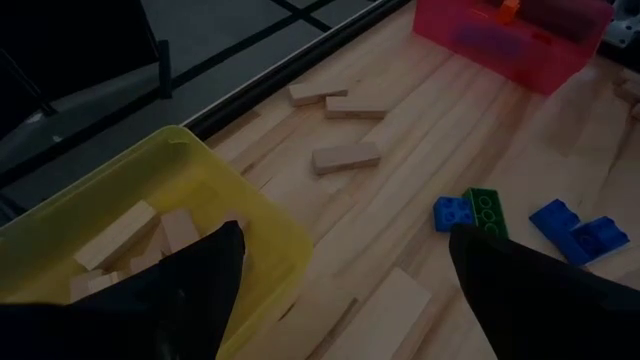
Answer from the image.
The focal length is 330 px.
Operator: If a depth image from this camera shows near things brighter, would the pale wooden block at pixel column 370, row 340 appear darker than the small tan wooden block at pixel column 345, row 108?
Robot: No.
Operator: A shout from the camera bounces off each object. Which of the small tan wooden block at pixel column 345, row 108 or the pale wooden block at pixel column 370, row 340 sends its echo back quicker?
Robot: The pale wooden block.
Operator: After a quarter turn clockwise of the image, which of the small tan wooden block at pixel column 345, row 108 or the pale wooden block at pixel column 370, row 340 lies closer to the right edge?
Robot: The small tan wooden block.
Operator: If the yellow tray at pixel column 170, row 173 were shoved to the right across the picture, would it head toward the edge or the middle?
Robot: The middle.
